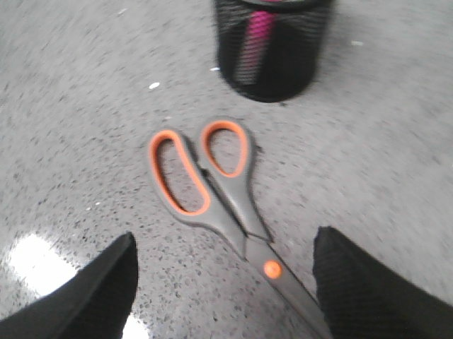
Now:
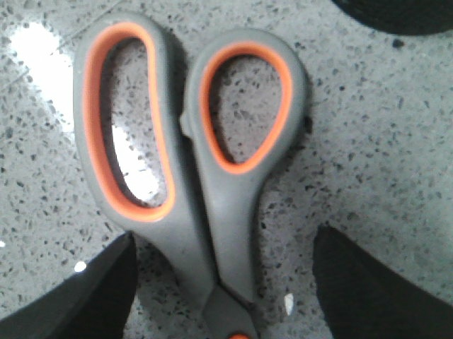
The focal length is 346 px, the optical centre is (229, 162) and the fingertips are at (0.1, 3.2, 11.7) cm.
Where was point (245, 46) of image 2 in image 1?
[217, 124]
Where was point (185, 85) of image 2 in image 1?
[195, 149]
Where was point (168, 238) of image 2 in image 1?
[212, 218]
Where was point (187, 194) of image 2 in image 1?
[214, 195]
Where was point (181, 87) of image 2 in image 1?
[194, 152]
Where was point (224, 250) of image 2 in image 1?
[243, 217]
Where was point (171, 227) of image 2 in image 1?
[212, 213]
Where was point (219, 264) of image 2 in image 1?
[243, 224]
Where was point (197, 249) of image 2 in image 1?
[228, 219]
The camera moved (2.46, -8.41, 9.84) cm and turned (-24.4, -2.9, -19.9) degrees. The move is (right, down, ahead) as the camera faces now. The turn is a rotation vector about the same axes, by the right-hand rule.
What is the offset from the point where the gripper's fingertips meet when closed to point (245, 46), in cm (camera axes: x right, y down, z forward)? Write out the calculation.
Match in image 1: (217, 124)
Lens distortion: small
Corrected for the turn = (217, 124) rotated by (24.4, 2.9, 19.9) degrees = (278, -39)
Parallax in y = -39 - 46 = -85 px
Pixels from centre = -39 - 162 = -201 px
Depth = (focal length * move down - pixels from centre * move ahead) / parallax = (346 * (-8.41) - (-201) * 9.84) / (-85) = (-2909.86 - (-1977.84)) / (-85) = -932.02 / (-85) = 11.0 cm
Right of the camera = (x - centre x) * depth / focal length = (245 - 229) * 11.0 / 346 = 0.5 cm
Down from the camera = (y - centre y) * depth / focal length = (46 - 162) * 11.0 / 346 = -3.7 cm
Offset = (right, down, depth) - fingertips = (0.5, -3.7, 11.0) - (0.1, 3.2, 11.7) = (0.4, -6.9, -0.7) cm
Between the fingers? no
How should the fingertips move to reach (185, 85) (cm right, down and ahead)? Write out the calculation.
Match in image 1: (195, 149)
Lens distortion: small
Corrected for the turn = (195, 149) rotated by (24.4, 2.9, 19.9) degrees = (244, -17)
Parallax in y = -17 - 85 = -102 px
Pixels from centre = -17 - 162 = -179 px
Depth = (focal length * move down - pixels from centre * move ahead) / parallax = (346 * (-8.41) - (-179) * 9.84) / (-102) = (-2909.86 - (-1761.36)) / (-102) = -1148.5 / (-102) = 11.3 cm
Right of the camera = (x - centre x) * depth / focal length = (185 - 229) * 11.3 / 346 = -1.4 cm
Down from the camera = (y - centre y) * depth / focal length = (85 - 162) * 11.3 / 346 = -2.5 cm
Offset = (right, down, depth) - fingertips = (-1.4, -2.5, 11.3) - (0.1, 3.2, 11.7) = (-1.5, -5.7, -0.4) cm
Between the fingers? no
